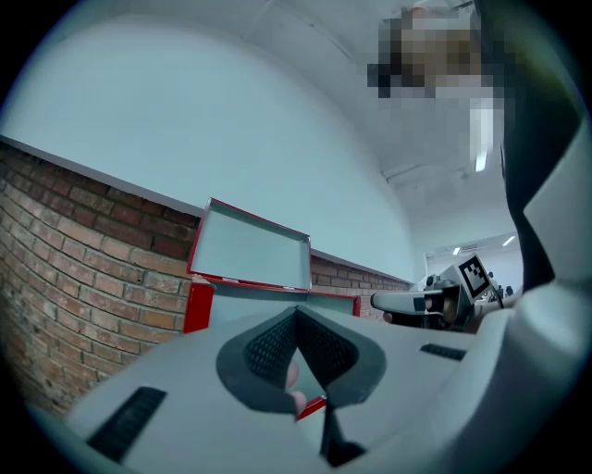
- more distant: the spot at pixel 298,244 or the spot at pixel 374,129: The spot at pixel 374,129.
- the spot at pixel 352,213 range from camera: 33.9 inches.
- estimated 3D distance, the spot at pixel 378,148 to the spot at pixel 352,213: 62.1 inches.
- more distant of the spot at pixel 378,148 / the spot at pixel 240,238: The spot at pixel 378,148.
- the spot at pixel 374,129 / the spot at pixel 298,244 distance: 76.5 inches.
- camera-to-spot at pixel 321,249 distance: 23.9 inches.
